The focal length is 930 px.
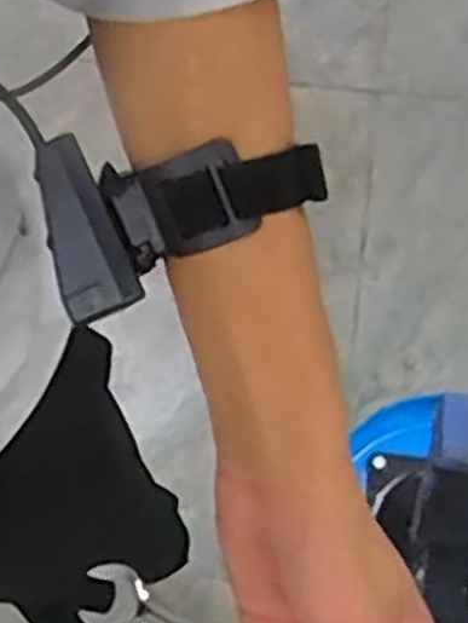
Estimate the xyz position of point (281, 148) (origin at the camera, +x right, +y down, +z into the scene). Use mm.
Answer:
(17, -59, 335)

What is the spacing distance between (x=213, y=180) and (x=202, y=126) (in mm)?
20

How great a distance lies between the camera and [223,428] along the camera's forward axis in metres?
0.359

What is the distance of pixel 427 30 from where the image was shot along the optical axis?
1.543m

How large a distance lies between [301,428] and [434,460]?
276 millimetres

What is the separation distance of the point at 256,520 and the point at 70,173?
14.8 centimetres

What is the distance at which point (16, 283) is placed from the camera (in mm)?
434

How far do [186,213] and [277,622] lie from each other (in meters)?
0.169

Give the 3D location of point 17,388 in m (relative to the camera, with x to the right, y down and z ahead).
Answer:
(-0.107, 0.038, 0.460)

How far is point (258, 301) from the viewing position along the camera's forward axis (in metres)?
0.342

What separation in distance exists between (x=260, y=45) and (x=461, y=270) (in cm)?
113.2

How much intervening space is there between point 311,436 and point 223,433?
3.6 cm

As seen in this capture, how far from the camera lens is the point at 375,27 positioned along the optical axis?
1557mm

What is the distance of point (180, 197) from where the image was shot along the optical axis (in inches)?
13.16

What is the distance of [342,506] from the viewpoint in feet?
1.129

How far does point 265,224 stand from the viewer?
34.0 cm

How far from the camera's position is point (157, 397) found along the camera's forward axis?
1.309m

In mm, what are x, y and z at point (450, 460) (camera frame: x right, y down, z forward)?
(133, 91, 590)
